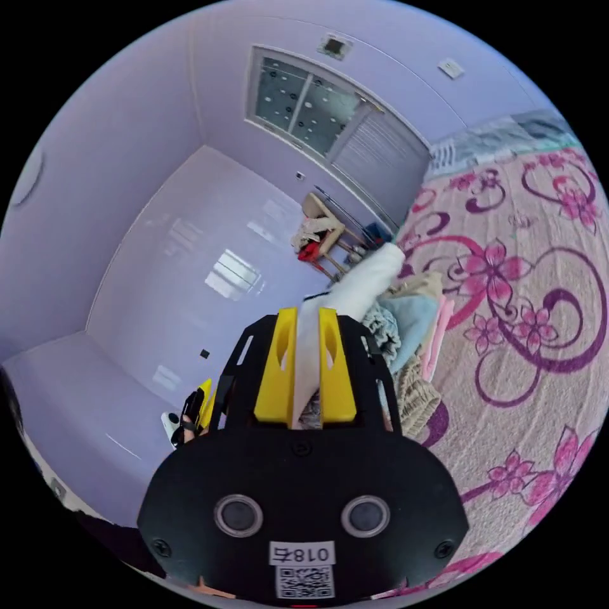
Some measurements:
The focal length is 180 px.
From the camera, how far is the surface at <167, 377> (cm)? Roughly is fine.
157 centimetres.

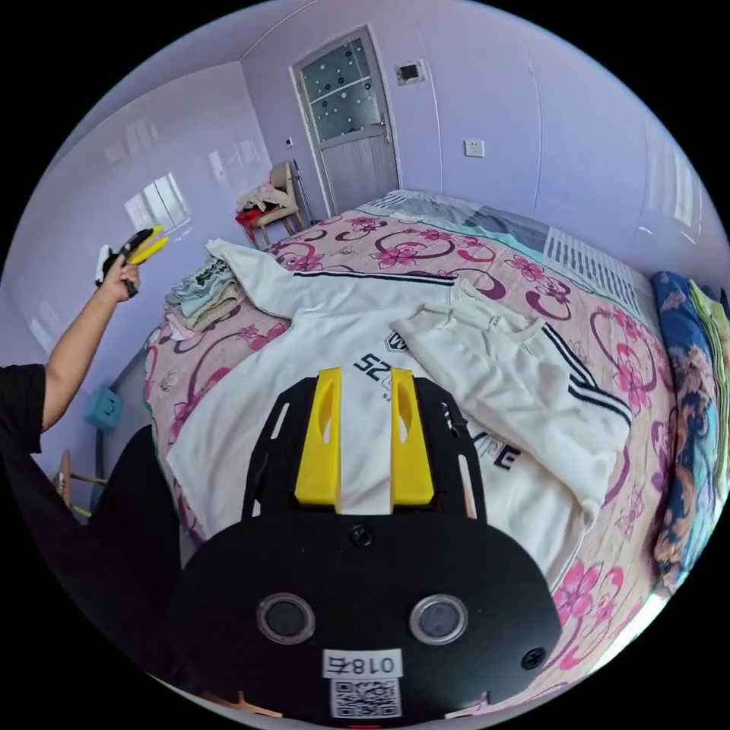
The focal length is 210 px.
From the camera, how far is the surface at <233, 398> (cm)? Roughly is fine.
31 centimetres.

